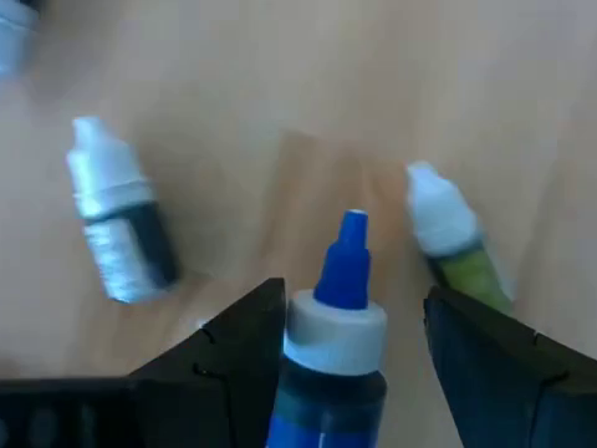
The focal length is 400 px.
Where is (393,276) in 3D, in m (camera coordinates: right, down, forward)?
(0.030, 0.017, 0.127)

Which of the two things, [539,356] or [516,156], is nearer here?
[539,356]

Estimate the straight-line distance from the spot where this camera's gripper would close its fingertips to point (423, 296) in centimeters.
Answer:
3.2

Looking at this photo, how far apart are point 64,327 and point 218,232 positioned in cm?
5.4

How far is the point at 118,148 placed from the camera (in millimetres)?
108

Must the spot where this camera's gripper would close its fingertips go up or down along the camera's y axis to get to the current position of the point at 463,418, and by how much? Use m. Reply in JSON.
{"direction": "down", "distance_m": 0.021}

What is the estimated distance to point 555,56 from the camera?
0.401 feet

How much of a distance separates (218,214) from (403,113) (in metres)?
0.064

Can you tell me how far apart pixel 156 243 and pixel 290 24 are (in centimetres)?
7.3

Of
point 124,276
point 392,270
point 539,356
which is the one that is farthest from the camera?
point 392,270

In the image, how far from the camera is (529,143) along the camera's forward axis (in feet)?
0.409

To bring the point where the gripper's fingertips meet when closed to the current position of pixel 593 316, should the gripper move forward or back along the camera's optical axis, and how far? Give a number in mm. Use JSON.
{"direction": "forward", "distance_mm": 25}

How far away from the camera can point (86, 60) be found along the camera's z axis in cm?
11.5

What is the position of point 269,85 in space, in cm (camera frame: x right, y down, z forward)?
(-0.8, -4.0, 11.8)

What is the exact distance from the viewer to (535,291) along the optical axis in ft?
0.429

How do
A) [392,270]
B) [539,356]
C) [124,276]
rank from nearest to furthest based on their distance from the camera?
[539,356], [124,276], [392,270]

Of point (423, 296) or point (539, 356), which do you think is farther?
point (423, 296)

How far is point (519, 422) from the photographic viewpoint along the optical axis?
0.210ft

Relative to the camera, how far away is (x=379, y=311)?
108 millimetres

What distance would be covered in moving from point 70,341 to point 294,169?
85mm

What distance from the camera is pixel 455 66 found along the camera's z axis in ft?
0.396

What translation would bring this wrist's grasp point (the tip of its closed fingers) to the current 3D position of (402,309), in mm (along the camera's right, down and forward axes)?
(17, 8, 20)

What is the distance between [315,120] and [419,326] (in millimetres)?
74

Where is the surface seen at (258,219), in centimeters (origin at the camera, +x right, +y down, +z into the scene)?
(-1.2, -0.1, 12.3)

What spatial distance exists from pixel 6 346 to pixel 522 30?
0.601 ft

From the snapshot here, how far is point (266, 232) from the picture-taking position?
12.3cm
